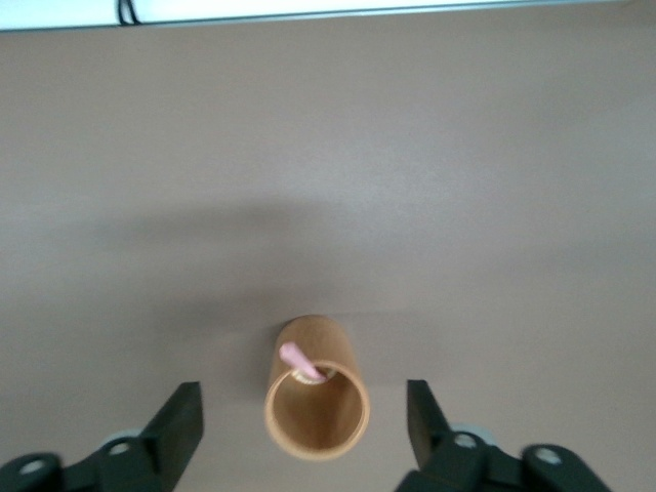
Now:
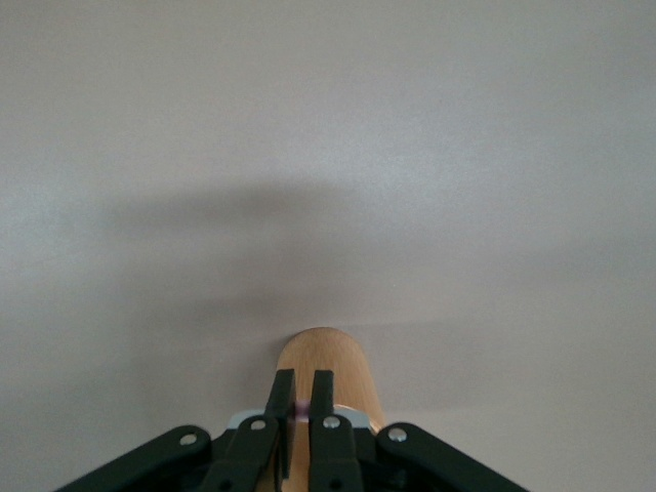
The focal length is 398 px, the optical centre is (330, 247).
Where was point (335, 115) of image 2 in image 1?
[326, 143]
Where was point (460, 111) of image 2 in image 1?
[425, 142]
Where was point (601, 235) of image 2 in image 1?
[537, 242]
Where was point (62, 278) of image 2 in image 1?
[96, 271]
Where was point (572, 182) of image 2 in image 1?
[513, 200]
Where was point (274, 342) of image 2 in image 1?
[272, 327]
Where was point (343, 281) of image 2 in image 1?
[330, 277]
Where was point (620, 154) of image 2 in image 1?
[550, 178]
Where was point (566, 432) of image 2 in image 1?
[511, 404]
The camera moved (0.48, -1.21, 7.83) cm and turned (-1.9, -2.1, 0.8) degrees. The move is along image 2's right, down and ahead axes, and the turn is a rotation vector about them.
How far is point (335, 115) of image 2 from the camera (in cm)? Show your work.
In image 1: (326, 143)
Lens distortion: small
Without the rotation = (326, 143) rotated by (1.9, 2.1, -0.8) degrees = (339, 129)
Shift in y = 129 − 115 = 14 px
Pixels from centre = 129 − 247 = -118 px
Depth = (focal length × move down − pixels from centre × move ahead) / shift = (398 × (-1.21) − (-118) × 7.83) / 14 = (-481.58 − (-923.94)) / 14 = 442.36 / 14 = 31.6 cm
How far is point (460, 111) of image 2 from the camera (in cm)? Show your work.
In image 1: (425, 142)
Lens distortion: small
Without the rotation = (425, 142) rotated by (1.9, 2.1, -0.8) degrees = (440, 125)
Shift in x = 440 − 460 = -20 px
Pixels from centre = 440 − 330 = 110 px
Depth = (focal length × move right − pixels from centre × move ahead) / shift = (398 × 0.48 − 110 × 7.83) / (-20) = (191.04 − 861.3) / (-20) = -670.26 / (-20) = 33.5 cm
